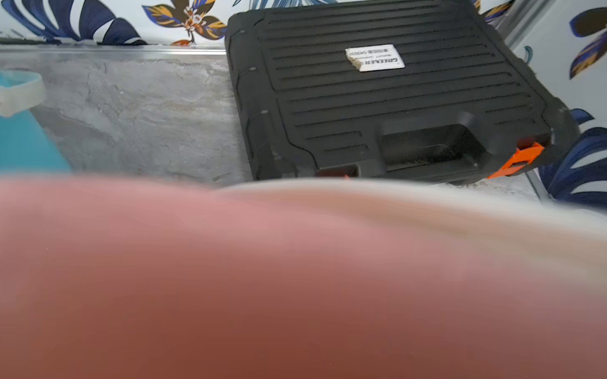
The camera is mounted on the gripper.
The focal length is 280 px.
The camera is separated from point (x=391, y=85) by 14.0 in.
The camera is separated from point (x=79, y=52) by 16.2 in.
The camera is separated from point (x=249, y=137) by 12.2 in.
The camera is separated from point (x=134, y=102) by 14.9 in.
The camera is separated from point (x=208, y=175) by 13.4 in.
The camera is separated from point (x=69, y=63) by 15.6 in.
